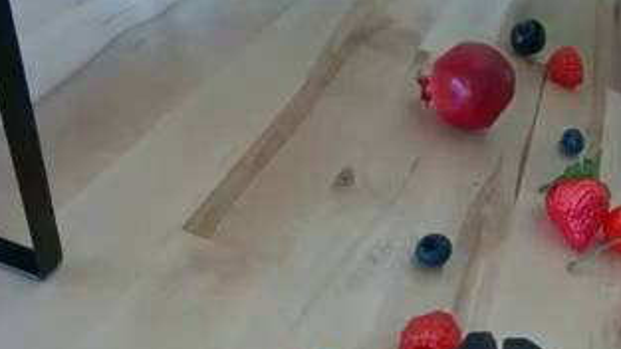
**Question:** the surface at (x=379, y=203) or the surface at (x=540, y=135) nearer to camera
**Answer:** surface at (x=379, y=203)

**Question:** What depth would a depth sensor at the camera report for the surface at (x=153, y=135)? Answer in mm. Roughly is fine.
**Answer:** 340

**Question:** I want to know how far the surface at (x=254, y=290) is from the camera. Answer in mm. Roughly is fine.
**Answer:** 272

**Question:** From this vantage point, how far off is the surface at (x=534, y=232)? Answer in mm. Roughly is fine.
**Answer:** 320

